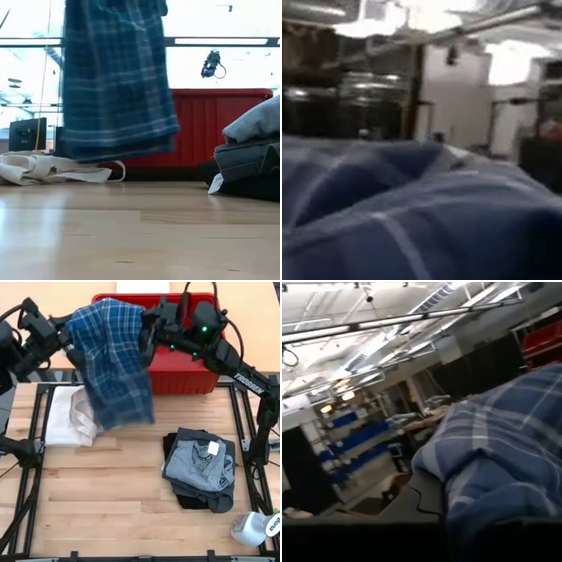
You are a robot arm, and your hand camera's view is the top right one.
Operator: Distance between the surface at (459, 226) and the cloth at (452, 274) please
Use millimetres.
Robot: They're about 7 millimetres apart.
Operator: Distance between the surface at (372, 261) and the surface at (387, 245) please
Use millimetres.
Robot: They're about 3 millimetres apart.
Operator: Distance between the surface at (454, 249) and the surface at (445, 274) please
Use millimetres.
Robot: They're about 4 millimetres apart.
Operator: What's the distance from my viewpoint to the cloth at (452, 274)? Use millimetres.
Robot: About 81 millimetres from the camera.
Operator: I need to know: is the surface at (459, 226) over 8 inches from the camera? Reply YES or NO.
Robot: NO.
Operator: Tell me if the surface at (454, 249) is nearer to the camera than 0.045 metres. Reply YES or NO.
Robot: NO.
